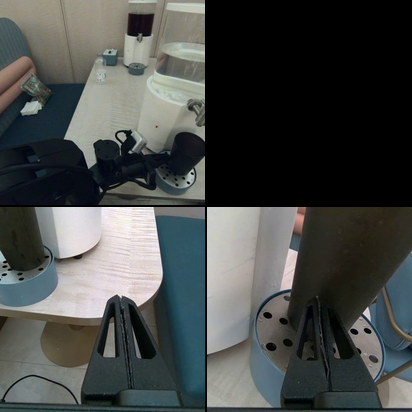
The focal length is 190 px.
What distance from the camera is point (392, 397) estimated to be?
3.731 ft

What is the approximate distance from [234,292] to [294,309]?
0.161 feet

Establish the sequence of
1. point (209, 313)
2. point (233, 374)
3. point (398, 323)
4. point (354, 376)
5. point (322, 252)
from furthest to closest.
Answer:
point (398, 323) → point (233, 374) → point (209, 313) → point (322, 252) → point (354, 376)

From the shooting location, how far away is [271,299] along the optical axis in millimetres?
190

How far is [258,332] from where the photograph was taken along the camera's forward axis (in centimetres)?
15.5

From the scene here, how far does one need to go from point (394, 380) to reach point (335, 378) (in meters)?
1.364

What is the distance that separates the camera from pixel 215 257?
0.377 ft

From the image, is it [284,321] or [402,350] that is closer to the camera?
[284,321]

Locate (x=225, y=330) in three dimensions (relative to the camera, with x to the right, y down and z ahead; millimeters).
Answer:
(-73, 18, 158)

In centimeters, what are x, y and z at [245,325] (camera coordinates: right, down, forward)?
(-6.1, 1.5, 17.6)

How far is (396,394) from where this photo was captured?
1.164 m

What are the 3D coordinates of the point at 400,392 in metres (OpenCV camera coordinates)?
(0.566, 0.524, 1.180)

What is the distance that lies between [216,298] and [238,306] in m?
0.021

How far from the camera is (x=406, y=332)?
617mm

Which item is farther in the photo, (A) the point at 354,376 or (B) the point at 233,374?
(B) the point at 233,374

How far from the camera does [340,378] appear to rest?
75mm

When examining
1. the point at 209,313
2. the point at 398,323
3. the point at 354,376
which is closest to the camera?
the point at 354,376

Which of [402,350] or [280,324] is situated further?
[402,350]

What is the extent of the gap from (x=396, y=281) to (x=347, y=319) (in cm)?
66.8

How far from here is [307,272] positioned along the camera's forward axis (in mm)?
123

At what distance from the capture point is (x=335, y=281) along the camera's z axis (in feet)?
0.377

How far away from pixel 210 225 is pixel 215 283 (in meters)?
0.038

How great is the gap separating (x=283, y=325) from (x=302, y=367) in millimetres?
91
